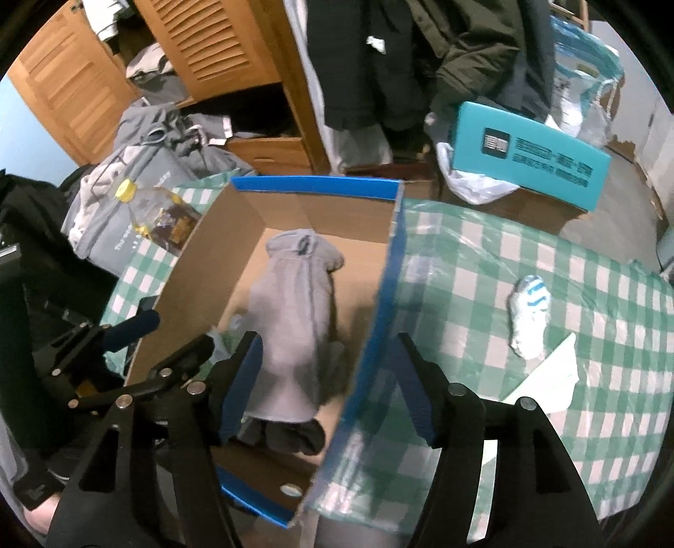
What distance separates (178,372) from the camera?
12.1 cm

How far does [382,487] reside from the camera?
19.5 cm

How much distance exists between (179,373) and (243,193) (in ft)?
0.890

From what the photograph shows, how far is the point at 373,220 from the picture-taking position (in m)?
0.291

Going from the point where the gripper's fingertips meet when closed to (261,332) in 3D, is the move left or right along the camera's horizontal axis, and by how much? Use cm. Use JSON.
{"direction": "left", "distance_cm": 6.5}

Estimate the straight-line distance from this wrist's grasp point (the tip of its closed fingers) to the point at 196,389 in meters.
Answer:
0.072

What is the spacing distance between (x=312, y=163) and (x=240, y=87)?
1.145 feet

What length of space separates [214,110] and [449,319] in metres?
1.071

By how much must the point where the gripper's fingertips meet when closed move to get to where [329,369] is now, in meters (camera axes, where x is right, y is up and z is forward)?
(0.002, -0.059, 0.114)

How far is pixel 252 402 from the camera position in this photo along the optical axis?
212 millimetres

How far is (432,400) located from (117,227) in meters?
0.649

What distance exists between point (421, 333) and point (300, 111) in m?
0.682

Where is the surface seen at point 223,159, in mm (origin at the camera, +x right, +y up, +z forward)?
(-384, 425, 853)

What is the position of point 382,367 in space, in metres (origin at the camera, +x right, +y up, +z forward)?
(0.060, -0.100, 0.257)

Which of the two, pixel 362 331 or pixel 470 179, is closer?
pixel 362 331

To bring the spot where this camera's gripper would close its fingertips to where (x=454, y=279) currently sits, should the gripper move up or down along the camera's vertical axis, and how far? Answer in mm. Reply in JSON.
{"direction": "up", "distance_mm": 28}

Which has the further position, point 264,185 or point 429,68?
point 429,68

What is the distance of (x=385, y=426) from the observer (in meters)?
0.227

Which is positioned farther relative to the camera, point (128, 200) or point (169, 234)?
point (169, 234)

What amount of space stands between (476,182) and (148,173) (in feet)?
2.326

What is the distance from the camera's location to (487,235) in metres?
0.291

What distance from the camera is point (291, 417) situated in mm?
197

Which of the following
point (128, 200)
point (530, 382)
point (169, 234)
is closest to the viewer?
point (530, 382)

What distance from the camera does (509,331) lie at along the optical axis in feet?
0.808

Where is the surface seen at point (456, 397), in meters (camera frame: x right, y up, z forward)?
(0.042, -0.040, 0.069)

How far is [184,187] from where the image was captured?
518 millimetres

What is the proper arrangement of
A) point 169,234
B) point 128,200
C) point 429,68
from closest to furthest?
point 128,200
point 169,234
point 429,68
